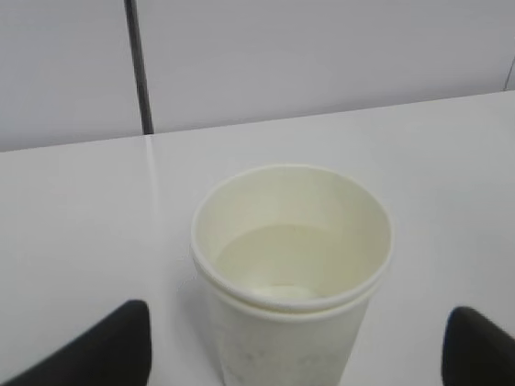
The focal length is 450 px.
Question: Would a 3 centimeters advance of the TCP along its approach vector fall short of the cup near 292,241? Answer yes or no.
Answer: yes

